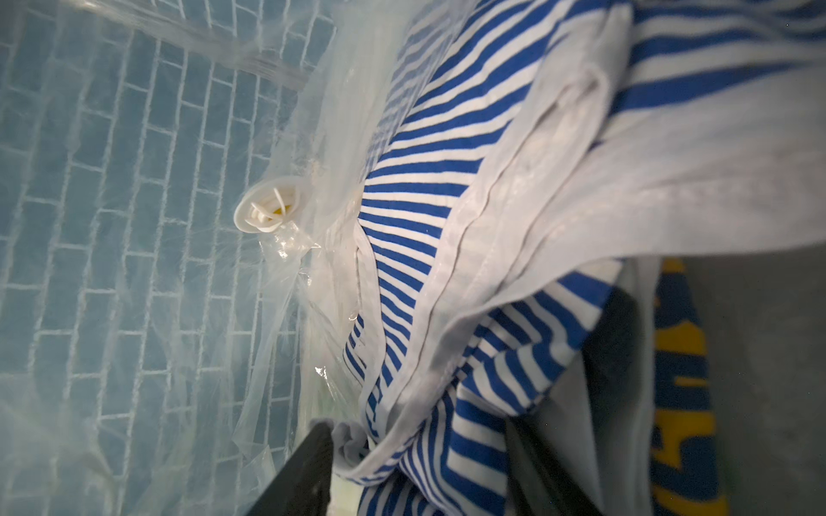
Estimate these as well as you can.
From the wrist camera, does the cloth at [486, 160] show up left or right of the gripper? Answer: right
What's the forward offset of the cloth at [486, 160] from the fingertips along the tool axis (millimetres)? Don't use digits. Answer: thirty-five millimetres
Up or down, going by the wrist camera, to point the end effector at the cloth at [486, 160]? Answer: up
